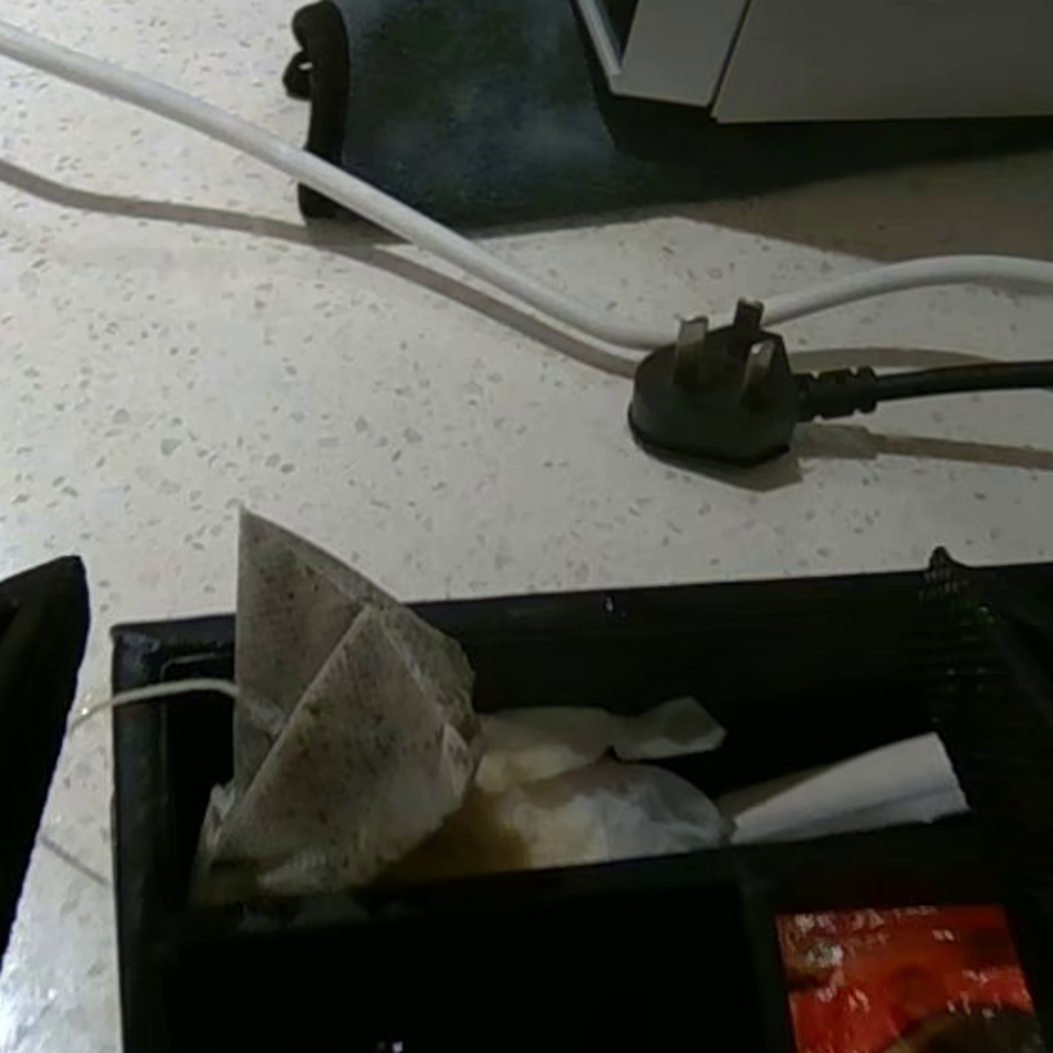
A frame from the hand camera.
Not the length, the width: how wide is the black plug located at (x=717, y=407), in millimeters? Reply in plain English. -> In reality, the black plug located at (x=717, y=407) is 39 millimeters wide.
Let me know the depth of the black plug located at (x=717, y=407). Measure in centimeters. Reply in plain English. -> The camera is separated from the black plug located at (x=717, y=407) by 28.2 centimeters.
